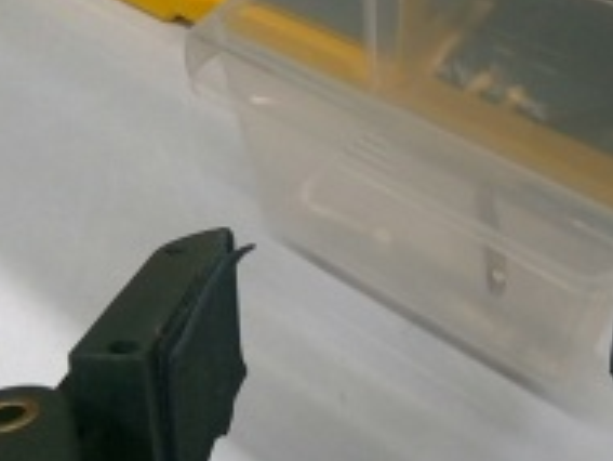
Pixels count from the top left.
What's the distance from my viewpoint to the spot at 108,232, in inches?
Approximately 10.7 in.
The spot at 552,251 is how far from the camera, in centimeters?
Approximately 13.8 cm.
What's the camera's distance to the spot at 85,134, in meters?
Approximately 0.308 m.
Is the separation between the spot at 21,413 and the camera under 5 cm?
No.
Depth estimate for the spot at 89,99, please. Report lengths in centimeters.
Approximately 32.3 cm.
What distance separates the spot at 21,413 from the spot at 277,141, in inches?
Approximately 5.2 in.
